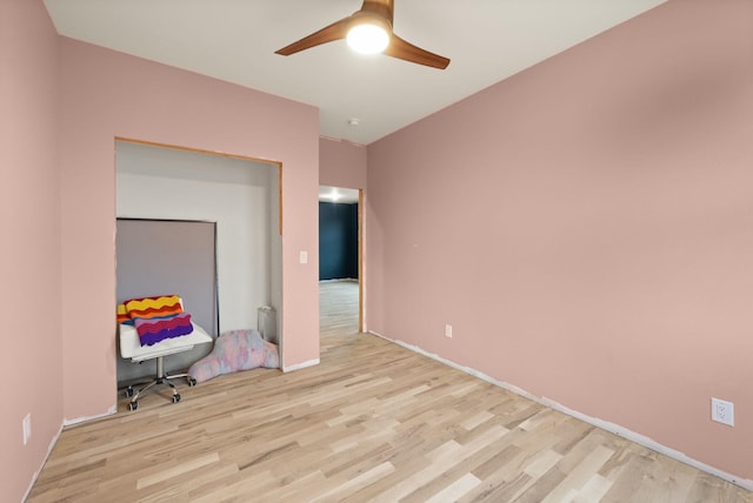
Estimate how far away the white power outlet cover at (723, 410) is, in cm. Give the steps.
Opposite edges: (711, 398), (733, 426)
True size ≈ 19.5 cm
Apparent size = √((733 - 711)² + (426 - 398)²) = 36 px
Focal length ≈ 320 px
Distance from the camera = focal length × true size / apparent size = 320 × 19.5 / 36 = 173.3 cm
